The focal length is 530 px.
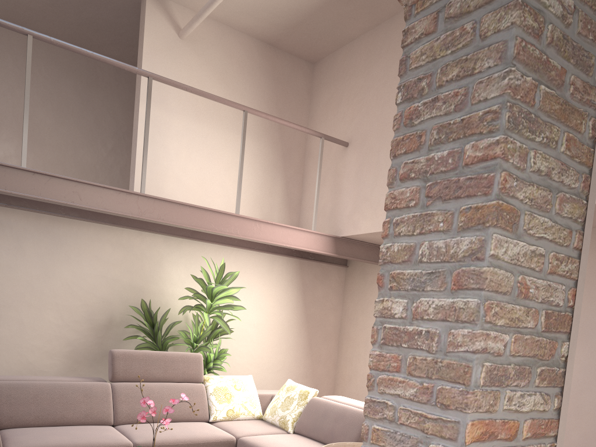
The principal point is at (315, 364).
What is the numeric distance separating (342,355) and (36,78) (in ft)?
15.5

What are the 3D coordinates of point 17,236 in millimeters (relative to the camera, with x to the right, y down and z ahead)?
(-2540, -1090, 4495)

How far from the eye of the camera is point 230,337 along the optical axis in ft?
18.9

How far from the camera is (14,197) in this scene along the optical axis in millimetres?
4434

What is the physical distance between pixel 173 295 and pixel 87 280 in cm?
83

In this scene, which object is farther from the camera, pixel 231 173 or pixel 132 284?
pixel 231 173

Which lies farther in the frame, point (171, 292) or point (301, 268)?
point (301, 268)

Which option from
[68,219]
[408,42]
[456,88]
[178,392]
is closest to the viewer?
[456,88]

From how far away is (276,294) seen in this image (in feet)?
19.8

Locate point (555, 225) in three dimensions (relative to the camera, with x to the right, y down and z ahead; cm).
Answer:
(65, -38, 142)

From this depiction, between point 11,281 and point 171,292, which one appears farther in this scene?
point 171,292

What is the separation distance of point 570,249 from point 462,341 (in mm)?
468

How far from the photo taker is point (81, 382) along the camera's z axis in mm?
4022

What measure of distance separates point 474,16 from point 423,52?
0.17 m

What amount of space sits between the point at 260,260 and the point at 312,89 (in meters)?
2.10

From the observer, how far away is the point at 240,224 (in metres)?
4.90

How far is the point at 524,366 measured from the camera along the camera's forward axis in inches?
55.9

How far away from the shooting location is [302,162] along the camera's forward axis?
613 centimetres

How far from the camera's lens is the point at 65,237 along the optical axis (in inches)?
185

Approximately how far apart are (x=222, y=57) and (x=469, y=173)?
5087mm

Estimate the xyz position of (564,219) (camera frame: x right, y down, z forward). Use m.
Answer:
(0.69, -0.40, 1.46)

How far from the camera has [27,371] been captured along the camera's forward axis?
4.66m

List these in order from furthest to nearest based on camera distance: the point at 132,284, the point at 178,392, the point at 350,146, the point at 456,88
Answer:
the point at 350,146 → the point at 132,284 → the point at 178,392 → the point at 456,88
